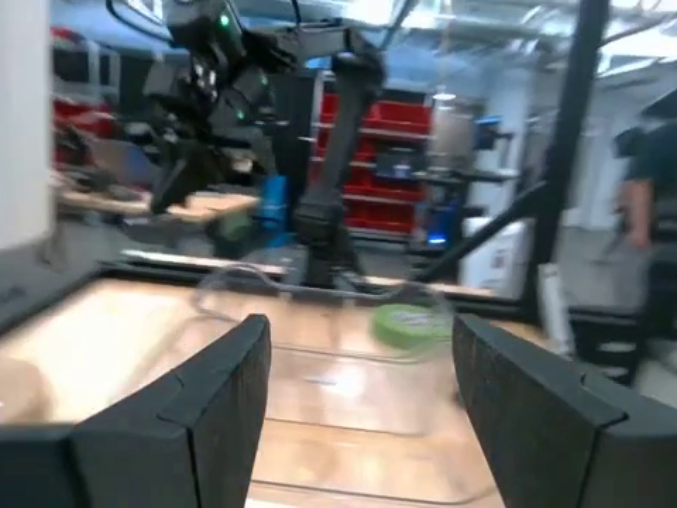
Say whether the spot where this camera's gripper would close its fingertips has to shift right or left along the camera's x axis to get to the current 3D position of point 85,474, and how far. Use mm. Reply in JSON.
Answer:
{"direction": "left", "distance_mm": 27}

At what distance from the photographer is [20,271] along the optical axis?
9.686 ft

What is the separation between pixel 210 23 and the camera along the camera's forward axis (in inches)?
17.91

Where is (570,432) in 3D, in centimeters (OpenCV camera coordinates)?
(3.3, 2.6, 6.6)

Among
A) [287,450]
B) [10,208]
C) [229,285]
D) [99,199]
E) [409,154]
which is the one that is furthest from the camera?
[409,154]

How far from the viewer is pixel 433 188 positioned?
4.66 metres

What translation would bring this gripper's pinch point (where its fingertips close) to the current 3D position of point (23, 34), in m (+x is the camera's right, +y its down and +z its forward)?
(-0.212, -0.163, 0.180)

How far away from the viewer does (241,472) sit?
0.08 meters

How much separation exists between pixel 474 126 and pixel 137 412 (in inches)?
190.07

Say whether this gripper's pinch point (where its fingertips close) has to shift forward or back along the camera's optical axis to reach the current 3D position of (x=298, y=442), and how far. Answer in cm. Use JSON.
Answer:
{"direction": "forward", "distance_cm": 29.4}

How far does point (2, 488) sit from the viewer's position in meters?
0.04

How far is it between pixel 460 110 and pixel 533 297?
13.460ft

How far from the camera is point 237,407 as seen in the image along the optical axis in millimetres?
77

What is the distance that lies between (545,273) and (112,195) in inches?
71.40

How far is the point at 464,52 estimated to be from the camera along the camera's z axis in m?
4.55

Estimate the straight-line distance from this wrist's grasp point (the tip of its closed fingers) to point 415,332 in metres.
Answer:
0.53

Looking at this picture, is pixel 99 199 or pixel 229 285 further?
pixel 99 199

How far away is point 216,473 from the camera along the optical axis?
0.221ft

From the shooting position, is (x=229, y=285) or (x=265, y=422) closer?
(x=265, y=422)

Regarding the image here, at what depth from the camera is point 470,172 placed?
456.8cm

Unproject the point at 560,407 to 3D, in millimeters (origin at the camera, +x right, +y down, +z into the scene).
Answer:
(33, 22, 67)

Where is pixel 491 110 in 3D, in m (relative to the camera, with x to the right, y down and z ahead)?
(1.522, -1.424, 4.592)

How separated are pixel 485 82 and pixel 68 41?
14.216 ft

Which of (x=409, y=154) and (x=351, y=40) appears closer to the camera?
(x=351, y=40)

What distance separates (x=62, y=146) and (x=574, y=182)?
8.093ft

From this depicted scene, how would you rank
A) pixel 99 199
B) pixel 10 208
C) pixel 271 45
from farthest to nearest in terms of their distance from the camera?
pixel 99 199
pixel 271 45
pixel 10 208

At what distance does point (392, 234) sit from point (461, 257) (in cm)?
402.8
